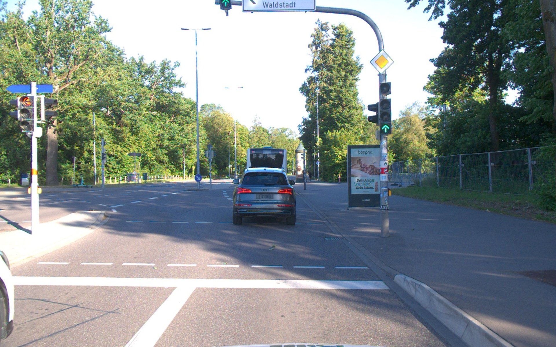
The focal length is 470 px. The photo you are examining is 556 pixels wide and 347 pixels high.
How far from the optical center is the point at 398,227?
12674 millimetres

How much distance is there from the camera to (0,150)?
5308cm

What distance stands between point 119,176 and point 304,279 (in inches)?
2703

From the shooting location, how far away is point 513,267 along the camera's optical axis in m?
6.88

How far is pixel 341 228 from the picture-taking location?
13268mm

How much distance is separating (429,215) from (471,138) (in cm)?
1445

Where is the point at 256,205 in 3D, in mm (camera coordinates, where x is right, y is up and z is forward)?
(-708, -896, 12785)

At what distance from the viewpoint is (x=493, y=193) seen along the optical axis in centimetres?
2157

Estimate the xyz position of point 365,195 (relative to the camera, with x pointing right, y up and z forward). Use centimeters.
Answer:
(328, -91, 1840)

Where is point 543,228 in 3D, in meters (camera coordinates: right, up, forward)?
(5.94, -1.25, 10.66)

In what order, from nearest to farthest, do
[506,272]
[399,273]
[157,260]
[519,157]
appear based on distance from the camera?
1. [506,272]
2. [399,273]
3. [157,260]
4. [519,157]

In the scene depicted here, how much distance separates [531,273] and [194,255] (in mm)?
5575

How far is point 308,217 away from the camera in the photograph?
1636 centimetres

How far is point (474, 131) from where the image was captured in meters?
28.1

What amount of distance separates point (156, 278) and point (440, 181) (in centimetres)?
2481

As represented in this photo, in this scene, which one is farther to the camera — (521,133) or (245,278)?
(521,133)

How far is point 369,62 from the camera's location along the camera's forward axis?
11256 mm

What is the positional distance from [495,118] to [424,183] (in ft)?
22.8

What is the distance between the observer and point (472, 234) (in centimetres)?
1064

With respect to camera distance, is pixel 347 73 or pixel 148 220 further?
pixel 347 73

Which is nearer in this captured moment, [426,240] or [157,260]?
[157,260]

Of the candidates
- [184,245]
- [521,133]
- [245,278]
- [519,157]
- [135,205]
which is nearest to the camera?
[184,245]

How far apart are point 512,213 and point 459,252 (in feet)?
20.1
